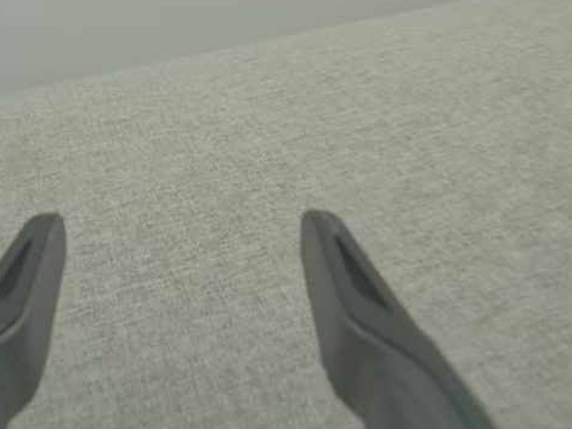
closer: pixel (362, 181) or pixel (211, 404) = Pixel (211, 404)
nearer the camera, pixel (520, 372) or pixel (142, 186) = Pixel (520, 372)
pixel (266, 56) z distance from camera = 24.6 cm
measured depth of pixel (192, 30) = 42.6 cm
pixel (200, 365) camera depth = 12.4 cm
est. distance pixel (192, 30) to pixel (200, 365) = 34.8 cm
